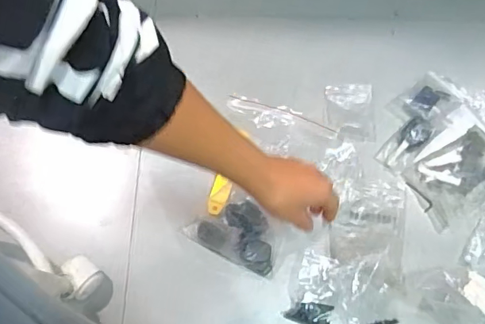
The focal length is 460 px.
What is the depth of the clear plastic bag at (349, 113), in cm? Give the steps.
Edges: (349, 84), (349, 141)
True span: about 8.6 cm
Span in pixels = 141 - 84 = 57 px
Distance from the camera = focal length * true span / span in pixels = 460 * 8.6 / 57 = 69.4 cm
